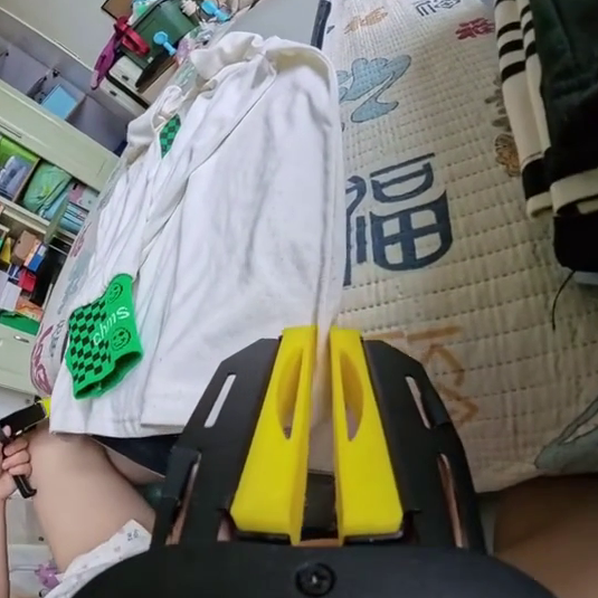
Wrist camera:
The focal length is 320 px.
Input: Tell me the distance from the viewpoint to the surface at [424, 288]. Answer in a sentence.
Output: The estimated depth of the surface at [424, 288] from the camera is 23.4 cm.
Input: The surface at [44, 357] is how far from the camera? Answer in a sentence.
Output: The surface at [44, 357] is at a depth of 84.0 cm.
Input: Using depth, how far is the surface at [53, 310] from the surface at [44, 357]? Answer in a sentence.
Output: In the real scene, the surface at [53, 310] and the surface at [44, 357] are separated by 21.9 cm, point to point.
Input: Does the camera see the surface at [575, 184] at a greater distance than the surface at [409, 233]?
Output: no
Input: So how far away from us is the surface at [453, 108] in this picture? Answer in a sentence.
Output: The picture puts the surface at [453, 108] at a depth of 28.8 cm.
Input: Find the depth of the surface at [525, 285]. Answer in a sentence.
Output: Along the camera's viewing axis, the surface at [525, 285] is 18.8 cm out.
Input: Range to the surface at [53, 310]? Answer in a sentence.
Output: The surface at [53, 310] sits 98.4 cm from the camera.
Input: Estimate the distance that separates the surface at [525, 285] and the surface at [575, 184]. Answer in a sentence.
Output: The actual distance between the surface at [525, 285] and the surface at [575, 184] is close to 9.5 cm.
